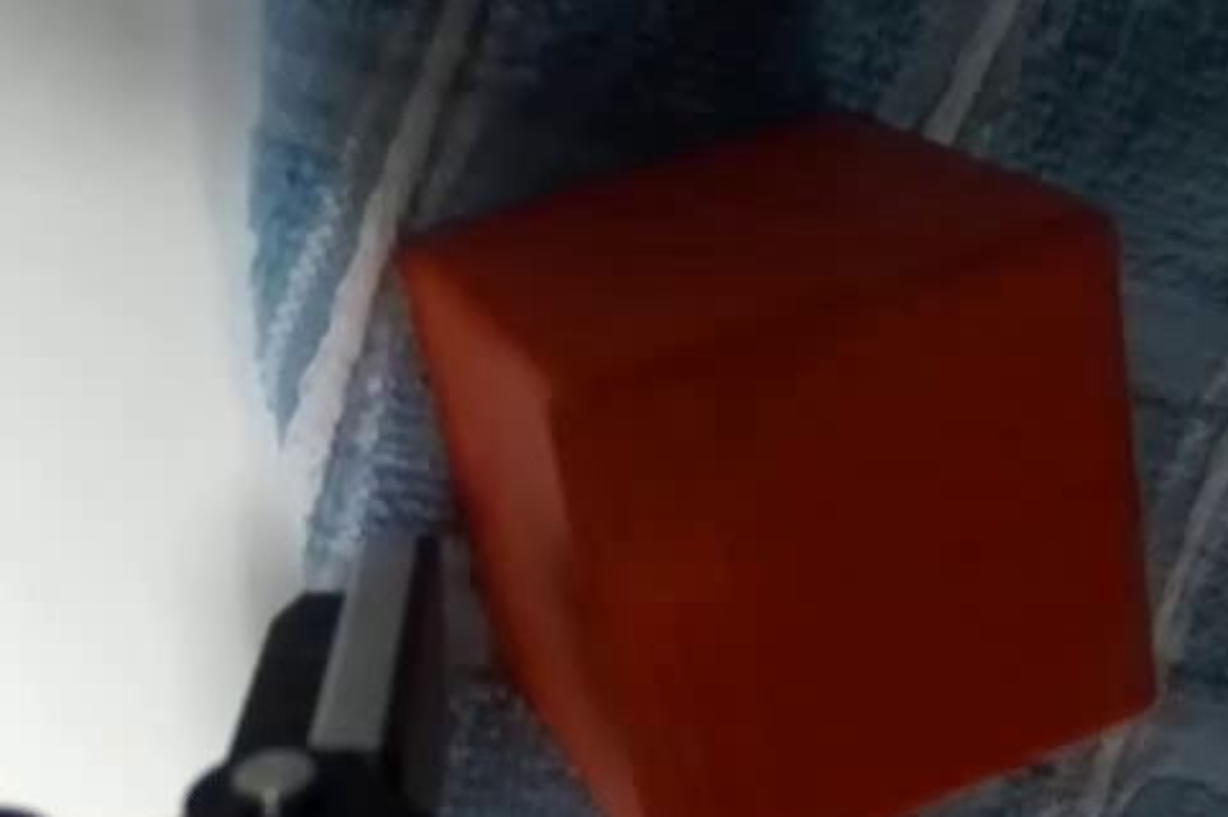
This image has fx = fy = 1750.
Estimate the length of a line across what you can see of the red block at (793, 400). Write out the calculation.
True span ≈ 6.4 cm
Opposite edges: (724, 149), (907, 811)
Span in the image = √((907 - 724)² + (811 - 149)²) = 687 px
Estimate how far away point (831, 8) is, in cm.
17.9
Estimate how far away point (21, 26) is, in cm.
16.0
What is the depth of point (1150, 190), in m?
0.199
